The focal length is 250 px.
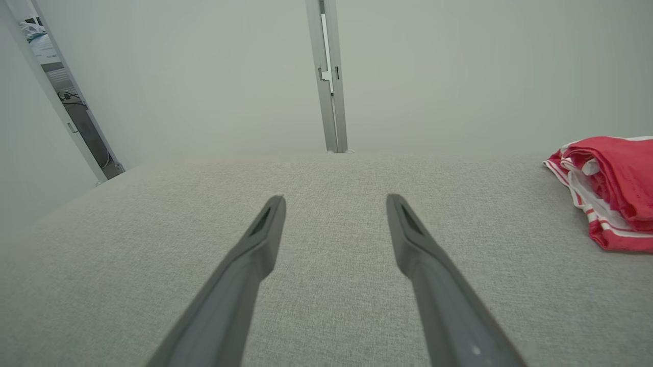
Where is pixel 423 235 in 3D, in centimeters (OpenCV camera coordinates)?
(3.2, 1.8, 8.5)

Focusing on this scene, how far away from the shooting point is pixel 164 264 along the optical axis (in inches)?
11.35

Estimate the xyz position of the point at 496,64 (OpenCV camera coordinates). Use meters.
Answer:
(0.432, -0.305, 0.634)

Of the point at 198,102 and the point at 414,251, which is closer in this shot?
the point at 414,251

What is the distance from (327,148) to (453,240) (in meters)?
0.648

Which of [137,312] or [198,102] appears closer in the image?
[137,312]

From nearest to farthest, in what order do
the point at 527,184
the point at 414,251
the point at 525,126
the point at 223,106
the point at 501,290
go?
1. the point at 414,251
2. the point at 501,290
3. the point at 527,184
4. the point at 525,126
5. the point at 223,106

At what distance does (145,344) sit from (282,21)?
0.771m

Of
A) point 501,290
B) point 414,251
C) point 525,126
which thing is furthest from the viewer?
point 525,126

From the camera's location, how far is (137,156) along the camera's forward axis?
3.614 ft

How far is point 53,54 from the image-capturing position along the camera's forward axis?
925mm

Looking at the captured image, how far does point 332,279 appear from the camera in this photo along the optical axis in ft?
0.791

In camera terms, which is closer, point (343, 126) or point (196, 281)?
point (196, 281)

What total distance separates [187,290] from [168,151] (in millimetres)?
976

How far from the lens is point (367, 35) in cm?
67.1

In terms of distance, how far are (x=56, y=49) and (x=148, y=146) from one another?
491mm

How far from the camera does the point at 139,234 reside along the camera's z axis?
0.344 metres

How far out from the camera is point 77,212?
436 millimetres

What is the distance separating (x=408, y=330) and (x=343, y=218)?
141 mm

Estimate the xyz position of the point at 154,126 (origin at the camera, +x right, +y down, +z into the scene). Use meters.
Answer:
(-0.694, -0.231, 0.993)

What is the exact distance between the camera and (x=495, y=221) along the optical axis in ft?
0.909

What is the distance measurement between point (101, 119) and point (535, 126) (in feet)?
5.184

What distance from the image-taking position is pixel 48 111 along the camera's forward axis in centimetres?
76.1
